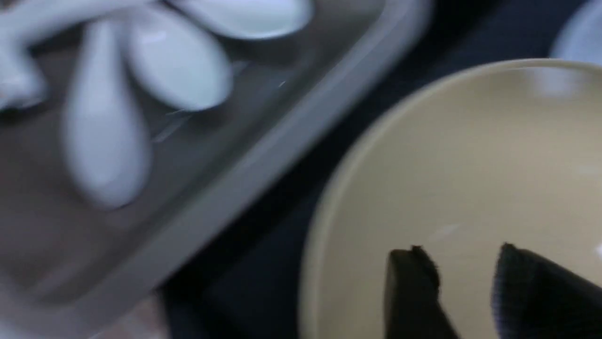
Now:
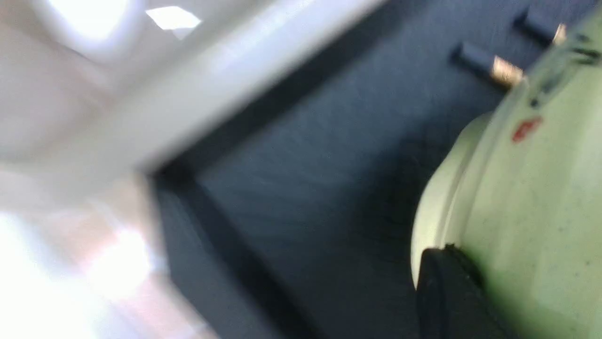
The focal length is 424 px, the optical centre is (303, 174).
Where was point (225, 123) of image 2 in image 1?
[227, 238]
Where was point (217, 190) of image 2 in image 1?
[226, 296]
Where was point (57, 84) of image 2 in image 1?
[94, 224]
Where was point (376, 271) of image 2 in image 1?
out of view
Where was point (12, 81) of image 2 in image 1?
[60, 226]
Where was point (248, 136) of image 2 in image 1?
[247, 247]
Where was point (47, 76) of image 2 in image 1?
[87, 218]
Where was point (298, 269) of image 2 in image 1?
out of view
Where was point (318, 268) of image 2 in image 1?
out of view
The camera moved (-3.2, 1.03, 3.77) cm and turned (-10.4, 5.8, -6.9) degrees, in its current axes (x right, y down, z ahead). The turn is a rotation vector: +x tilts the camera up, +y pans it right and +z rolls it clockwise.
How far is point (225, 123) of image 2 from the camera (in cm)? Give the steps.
Same point in image 1: (227, 238)
Lens distortion: small
Without the rotation = (227, 238) rotated by (10.4, -5.8, 6.9) degrees = (180, 149)
Shift in x = 180 - 225 = -45 px
Pixels from centre = 180 - 303 = -123 px
Depth = (focal length * move right - pixels from centre * move ahead) / shift = (424 * (-3.2) - (-123) * 3.77) / (-45) = (-1356.8 - (-463.71)) / (-45) = -893.09 / (-45) = 19.8 cm
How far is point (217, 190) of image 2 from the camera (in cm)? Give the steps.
Same point in image 1: (226, 296)
Lens distortion: small
Without the rotation = (226, 296) rotated by (10.4, -5.8, 6.9) degrees = (174, 206)
Shift in x = 174 - 217 = -43 px
Pixels from centre = 174 - 303 = -129 px
Depth = (focal length * move right - pixels from centre * move ahead) / shift = (424 * (-3.2) - (-129) * 3.77) / (-43) = (-1356.8 - (-486.33)) / (-43) = -870.47 / (-43) = 20.2 cm
